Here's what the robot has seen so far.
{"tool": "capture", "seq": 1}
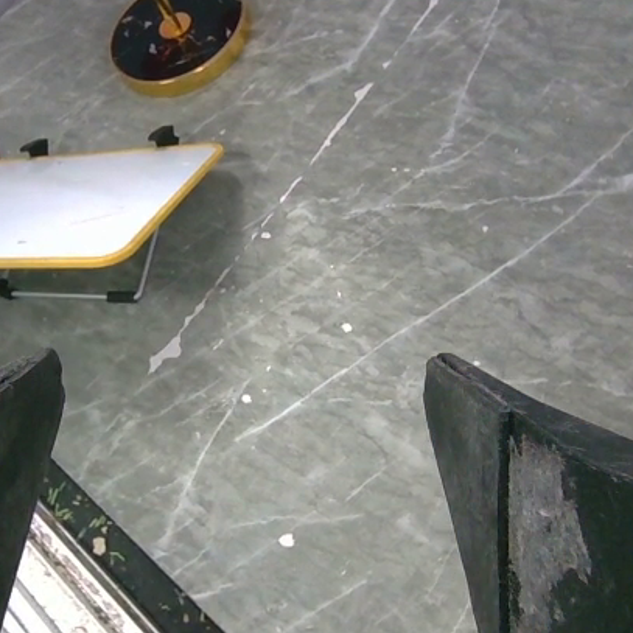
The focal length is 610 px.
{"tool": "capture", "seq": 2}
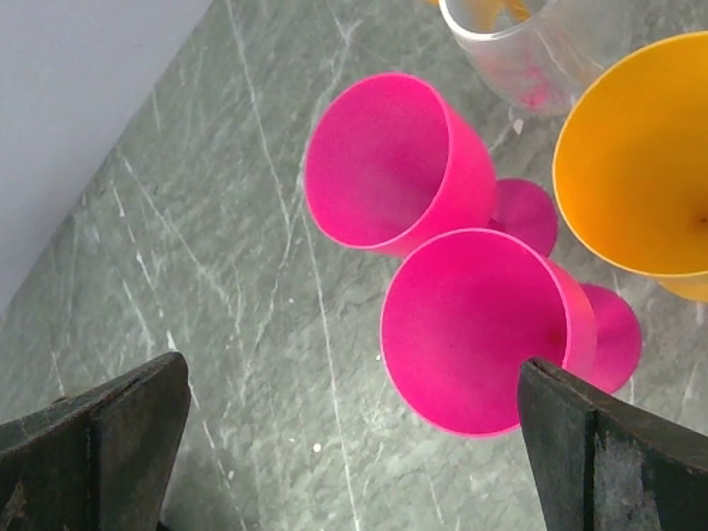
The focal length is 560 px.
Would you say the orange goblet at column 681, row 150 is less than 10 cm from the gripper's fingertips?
No.
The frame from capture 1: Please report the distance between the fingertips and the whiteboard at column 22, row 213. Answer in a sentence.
It measures 38.5 cm.
